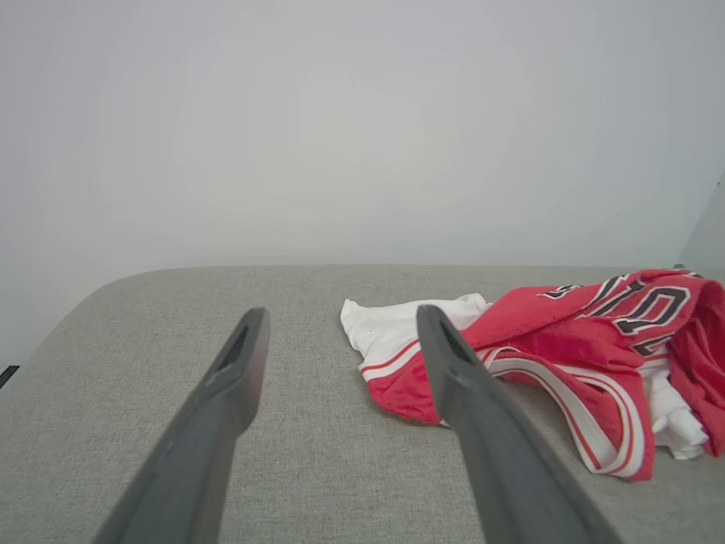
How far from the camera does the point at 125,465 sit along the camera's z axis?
23.6 centimetres

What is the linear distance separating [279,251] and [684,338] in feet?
1.665

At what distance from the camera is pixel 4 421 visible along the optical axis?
271 mm

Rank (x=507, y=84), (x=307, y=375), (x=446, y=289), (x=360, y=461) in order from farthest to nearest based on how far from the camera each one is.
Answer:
1. (x=507, y=84)
2. (x=446, y=289)
3. (x=307, y=375)
4. (x=360, y=461)

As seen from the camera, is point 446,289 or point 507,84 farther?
point 507,84

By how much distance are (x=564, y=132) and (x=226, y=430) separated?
26.31 inches

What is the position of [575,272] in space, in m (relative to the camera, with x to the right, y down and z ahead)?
(0.276, 0.001, 0.494)

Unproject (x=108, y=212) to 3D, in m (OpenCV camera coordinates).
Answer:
(-0.386, -0.090, 0.540)

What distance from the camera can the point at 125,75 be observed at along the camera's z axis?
1.495ft

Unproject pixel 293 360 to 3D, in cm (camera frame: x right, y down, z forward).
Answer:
(-6.0, 7.7, 32.2)

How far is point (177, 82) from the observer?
0.470 m

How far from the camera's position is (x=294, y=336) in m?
0.351

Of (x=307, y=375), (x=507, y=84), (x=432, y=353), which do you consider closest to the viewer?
(x=432, y=353)

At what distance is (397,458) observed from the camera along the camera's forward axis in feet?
0.808

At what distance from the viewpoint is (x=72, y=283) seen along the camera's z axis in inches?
23.12

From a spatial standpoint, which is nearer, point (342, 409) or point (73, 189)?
point (342, 409)

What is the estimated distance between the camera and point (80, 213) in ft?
1.751

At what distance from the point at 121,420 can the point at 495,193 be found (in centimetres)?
58.4

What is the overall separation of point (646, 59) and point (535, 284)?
1.347 ft

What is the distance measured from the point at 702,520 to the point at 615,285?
154mm

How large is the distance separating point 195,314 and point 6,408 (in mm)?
169

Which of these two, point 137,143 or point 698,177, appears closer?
point 137,143

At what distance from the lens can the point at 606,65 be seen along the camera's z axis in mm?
545
